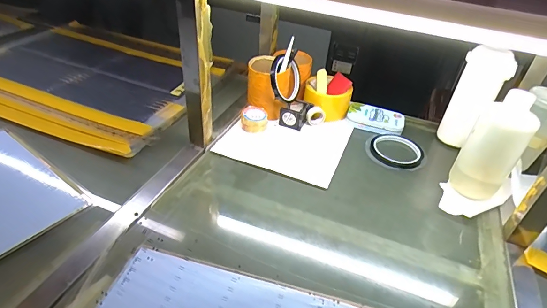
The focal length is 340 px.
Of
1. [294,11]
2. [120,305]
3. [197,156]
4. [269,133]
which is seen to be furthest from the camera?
[294,11]

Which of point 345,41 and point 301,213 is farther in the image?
point 345,41

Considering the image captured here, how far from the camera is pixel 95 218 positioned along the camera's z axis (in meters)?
0.467

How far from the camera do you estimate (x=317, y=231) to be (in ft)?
1.522

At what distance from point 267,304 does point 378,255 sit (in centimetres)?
16.7

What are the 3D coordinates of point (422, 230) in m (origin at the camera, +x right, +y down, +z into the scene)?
(0.211, 0.108, 0.484)

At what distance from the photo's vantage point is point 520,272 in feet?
1.459

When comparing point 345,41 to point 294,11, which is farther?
point 345,41

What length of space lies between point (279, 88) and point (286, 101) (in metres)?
0.032

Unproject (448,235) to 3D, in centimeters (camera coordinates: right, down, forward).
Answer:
(24.6, 11.4, 48.1)

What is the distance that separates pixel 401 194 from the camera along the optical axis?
53.2 cm

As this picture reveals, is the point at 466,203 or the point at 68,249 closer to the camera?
the point at 68,249

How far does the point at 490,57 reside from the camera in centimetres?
56.7

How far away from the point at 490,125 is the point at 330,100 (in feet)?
0.932

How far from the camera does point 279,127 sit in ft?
2.160

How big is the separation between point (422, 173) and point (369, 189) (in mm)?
111

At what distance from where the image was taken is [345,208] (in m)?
0.501

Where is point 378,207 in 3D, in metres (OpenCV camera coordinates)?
(0.157, 0.080, 0.509)

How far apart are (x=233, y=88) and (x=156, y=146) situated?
25.5 cm

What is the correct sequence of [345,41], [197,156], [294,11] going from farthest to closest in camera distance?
[345,41], [294,11], [197,156]

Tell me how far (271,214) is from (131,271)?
203mm

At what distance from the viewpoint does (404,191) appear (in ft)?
1.765

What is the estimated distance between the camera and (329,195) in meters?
0.520
